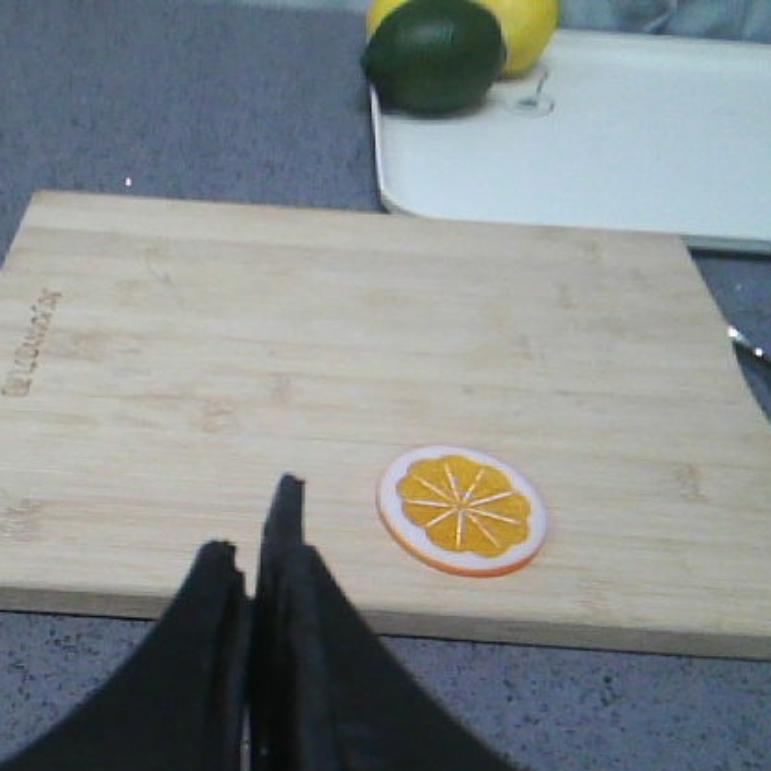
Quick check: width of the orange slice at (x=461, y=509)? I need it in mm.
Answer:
57 mm
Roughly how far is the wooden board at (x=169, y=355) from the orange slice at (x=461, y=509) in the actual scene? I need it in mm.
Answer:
136 mm
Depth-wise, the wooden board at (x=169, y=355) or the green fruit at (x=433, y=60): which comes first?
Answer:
the wooden board
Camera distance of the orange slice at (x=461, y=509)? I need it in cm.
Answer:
31.5 cm
